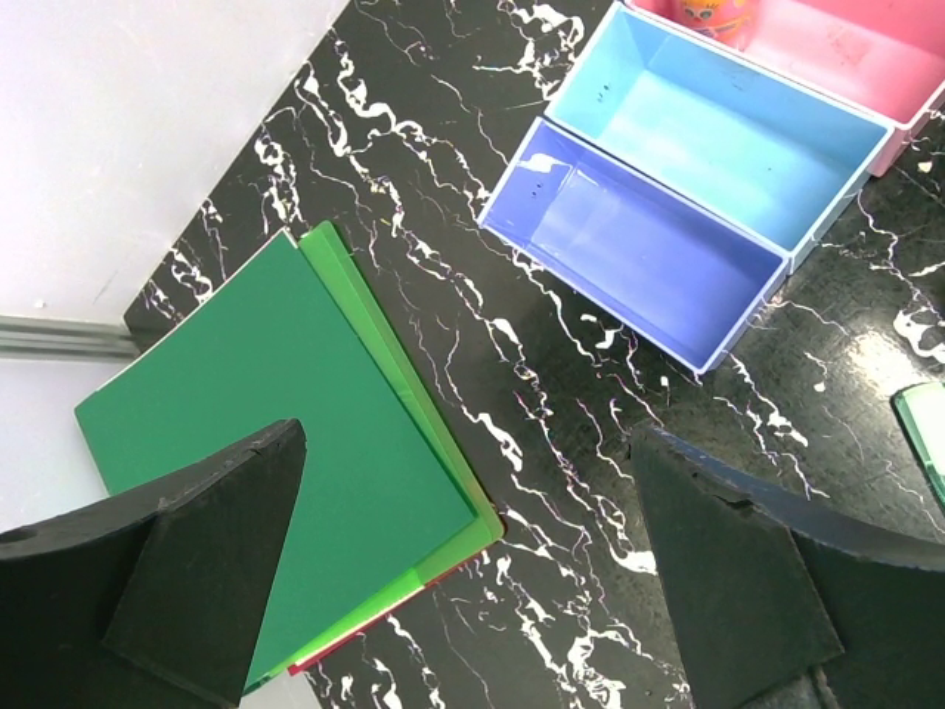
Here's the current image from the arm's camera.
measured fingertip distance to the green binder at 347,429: 13.6 in
